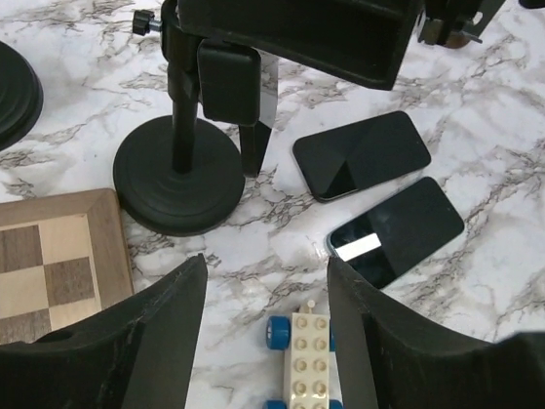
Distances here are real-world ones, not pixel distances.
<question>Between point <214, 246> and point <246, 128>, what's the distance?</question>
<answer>Around 17.0 centimetres</answer>
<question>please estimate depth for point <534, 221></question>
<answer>Around 43.6 centimetres</answer>
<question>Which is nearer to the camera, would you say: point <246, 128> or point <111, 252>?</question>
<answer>Point <246, 128></answer>
